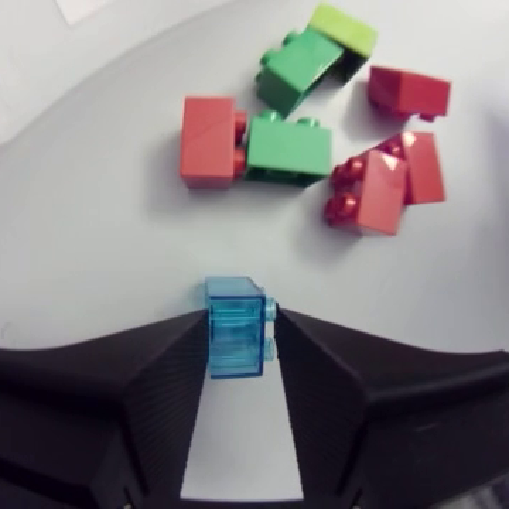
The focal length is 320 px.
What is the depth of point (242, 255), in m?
0.143
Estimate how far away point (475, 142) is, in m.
0.158
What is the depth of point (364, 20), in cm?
15.3
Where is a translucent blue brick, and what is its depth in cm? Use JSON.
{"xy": [238, 303], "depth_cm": 10.6}
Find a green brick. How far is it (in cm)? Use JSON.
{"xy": [289, 146], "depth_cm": 11.4}
